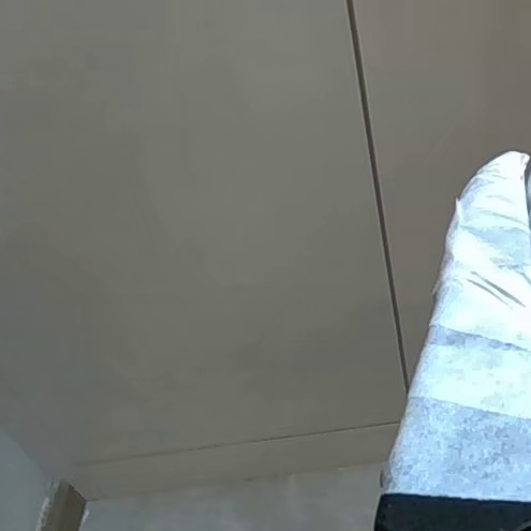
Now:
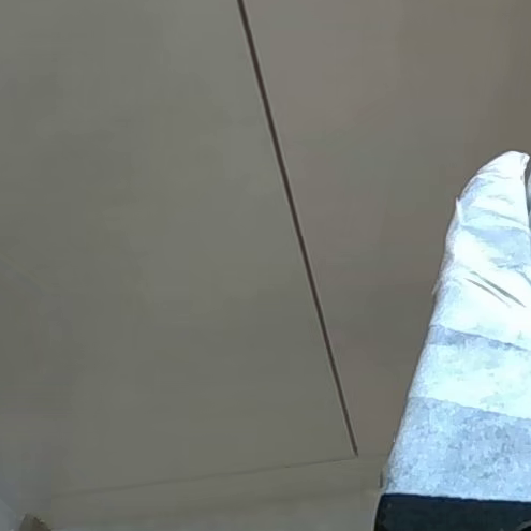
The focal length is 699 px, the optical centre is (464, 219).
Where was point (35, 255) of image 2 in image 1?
[86, 178]
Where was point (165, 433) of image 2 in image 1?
[212, 391]
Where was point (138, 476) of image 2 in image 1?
[181, 441]
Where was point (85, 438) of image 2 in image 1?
[127, 396]
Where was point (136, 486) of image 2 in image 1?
[178, 452]
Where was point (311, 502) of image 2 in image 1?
[361, 471]
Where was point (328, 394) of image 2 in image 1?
[388, 346]
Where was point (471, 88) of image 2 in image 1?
out of view
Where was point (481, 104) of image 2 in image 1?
out of view
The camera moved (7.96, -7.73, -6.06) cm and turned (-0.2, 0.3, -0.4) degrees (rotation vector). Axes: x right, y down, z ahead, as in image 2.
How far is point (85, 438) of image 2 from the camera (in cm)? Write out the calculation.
In image 1: (127, 396)
Lens distortion: small
With the camera's turn undone = (127, 396) rotated by (0.2, -0.3, 0.4) degrees = (122, 391)
Shift in y = 391 - 438 = -47 px
Pixels from centre = 391 - 219 = 172 px
Depth = (focal length * move down - pixels from centre * move ahead) / shift = (699 * (-7.73) - 172 * (-6.06)) / (-47) = (-5403.27 - (-1042.32)) / (-47) = -4360.95 / (-47) = 92.8 cm
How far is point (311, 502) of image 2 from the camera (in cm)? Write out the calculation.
In image 1: (361, 471)
Lens distortion: small
With the camera's turn undone = (361, 471) rotated by (0.2, -0.3, 0.4) degrees = (356, 468)
Shift in x = 356 - 311 = 45 px
Pixels from centre = 356 - 464 = -108 px
Depth = (focal length * move right - pixels from centre * move ahead) / shift = (699 * 7.96 - (-108) * (-6.06)) / 45 = (5564.04 - 654.48) / 45 = 4909.56 / 45 = 109.1 cm
